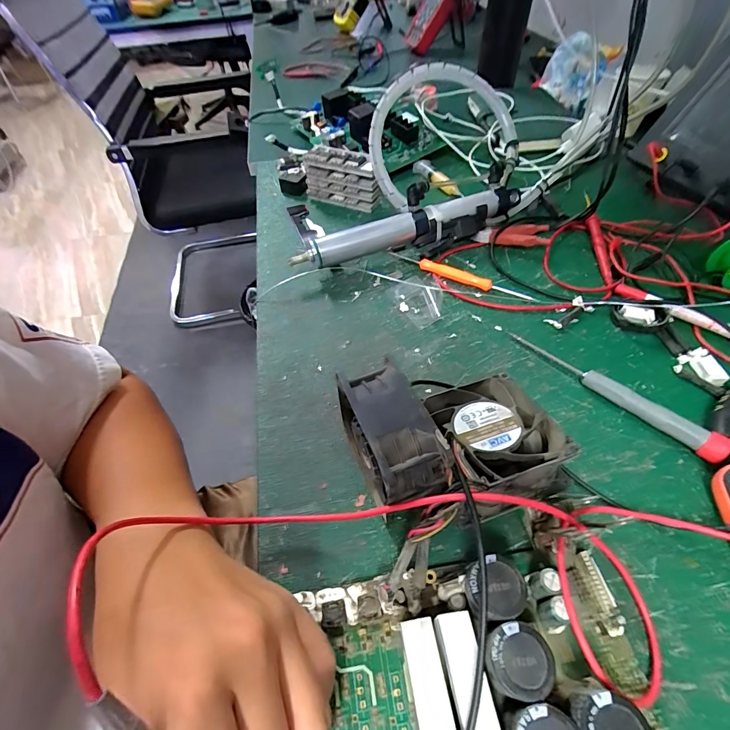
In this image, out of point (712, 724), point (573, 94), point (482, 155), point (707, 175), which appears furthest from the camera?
point (573, 94)

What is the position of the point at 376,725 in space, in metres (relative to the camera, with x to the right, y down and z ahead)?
(0.006, 0.181, 0.189)

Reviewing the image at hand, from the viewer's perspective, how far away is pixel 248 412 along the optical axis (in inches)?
48.81

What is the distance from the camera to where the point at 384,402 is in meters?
0.22

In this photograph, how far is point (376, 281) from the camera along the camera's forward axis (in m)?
0.41

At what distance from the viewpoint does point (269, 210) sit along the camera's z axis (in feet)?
1.69

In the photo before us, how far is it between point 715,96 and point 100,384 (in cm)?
70.9

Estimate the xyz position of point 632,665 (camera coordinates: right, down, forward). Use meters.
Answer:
(0.141, 0.159, 0.199)

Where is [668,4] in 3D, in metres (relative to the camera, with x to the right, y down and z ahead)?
(0.558, -0.662, 0.690)

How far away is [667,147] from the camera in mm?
464

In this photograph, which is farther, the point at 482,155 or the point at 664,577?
the point at 482,155

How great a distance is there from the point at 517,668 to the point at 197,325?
58.77 inches

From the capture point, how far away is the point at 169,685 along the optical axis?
0.14 metres

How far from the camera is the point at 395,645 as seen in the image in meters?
0.21

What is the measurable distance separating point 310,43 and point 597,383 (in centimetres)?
129.4

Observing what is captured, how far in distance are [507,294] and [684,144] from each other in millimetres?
315

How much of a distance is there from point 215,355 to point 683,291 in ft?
4.23

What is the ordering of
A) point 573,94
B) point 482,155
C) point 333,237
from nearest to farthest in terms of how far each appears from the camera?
point 333,237
point 482,155
point 573,94

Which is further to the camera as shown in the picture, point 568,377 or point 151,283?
point 151,283

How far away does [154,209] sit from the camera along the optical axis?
1.16m

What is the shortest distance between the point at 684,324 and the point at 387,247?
297 millimetres

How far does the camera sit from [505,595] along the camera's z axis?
0.637ft

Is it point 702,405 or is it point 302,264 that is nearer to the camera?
point 702,405
